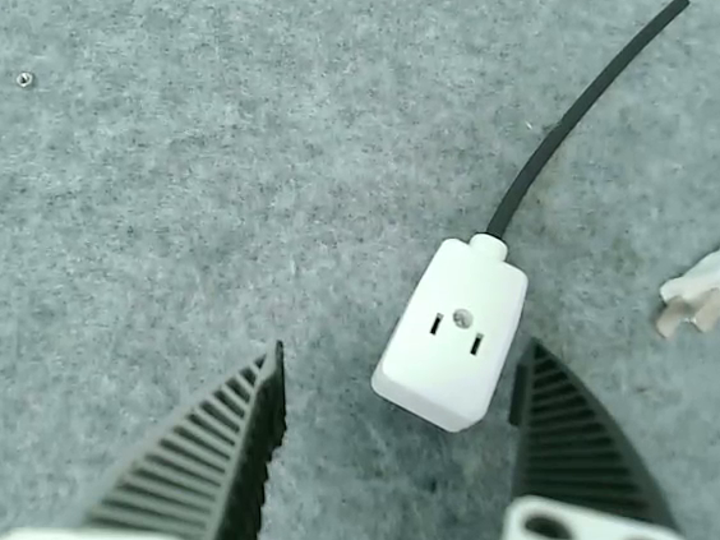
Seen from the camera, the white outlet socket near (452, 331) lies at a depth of 6 inches.
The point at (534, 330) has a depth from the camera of 7 inches.
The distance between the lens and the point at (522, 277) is 7 inches.
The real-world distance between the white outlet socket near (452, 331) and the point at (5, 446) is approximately 5 inches.
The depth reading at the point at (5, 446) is 6 inches.
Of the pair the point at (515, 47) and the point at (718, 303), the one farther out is the point at (515, 47).
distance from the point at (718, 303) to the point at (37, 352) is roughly 8 inches
